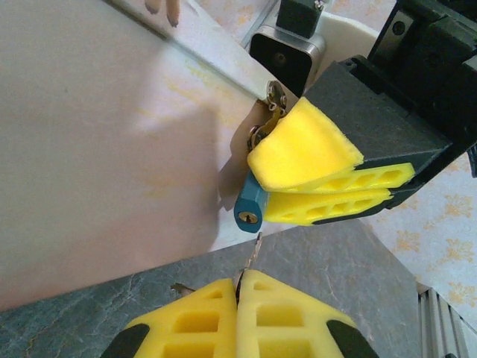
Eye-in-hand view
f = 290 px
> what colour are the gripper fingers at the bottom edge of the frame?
They're yellow.
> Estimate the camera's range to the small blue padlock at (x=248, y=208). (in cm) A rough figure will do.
The image puts the small blue padlock at (x=248, y=208) at a depth of 11 cm.
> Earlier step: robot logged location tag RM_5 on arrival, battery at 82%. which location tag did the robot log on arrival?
RM_5
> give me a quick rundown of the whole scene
A padlock hangs from a metal latch at the edge of a pale panel, with a second gripper right next to it. The near gripper is at the bottom of the frame, holding a thin metal piece that looks like a key pointed toward the lock. There's a grey marbled surface below and a pale, orange-patterned surface in the background.
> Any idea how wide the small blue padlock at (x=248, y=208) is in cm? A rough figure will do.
From the image, the width of the small blue padlock at (x=248, y=208) is estimated at 1 cm.
